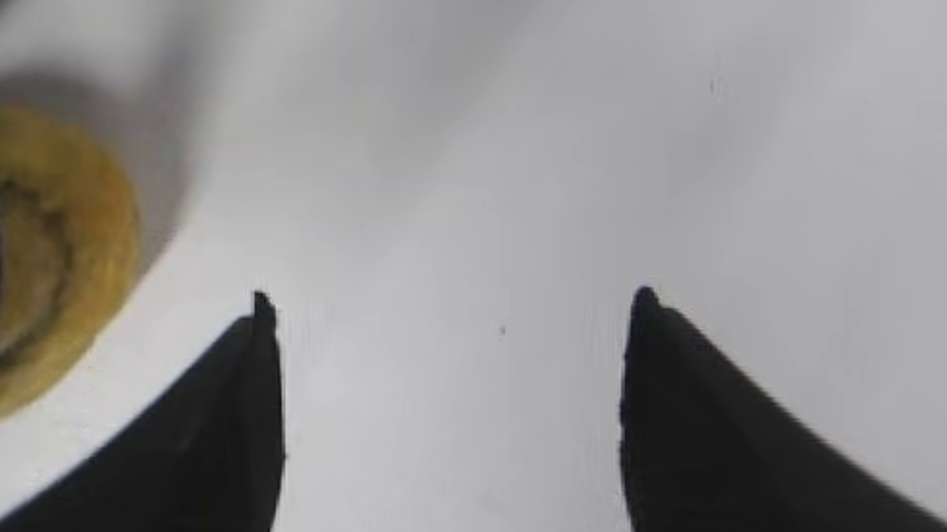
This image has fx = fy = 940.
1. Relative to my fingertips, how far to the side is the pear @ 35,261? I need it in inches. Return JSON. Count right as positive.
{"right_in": -3.4}
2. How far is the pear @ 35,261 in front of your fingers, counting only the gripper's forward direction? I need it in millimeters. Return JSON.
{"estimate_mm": 79}
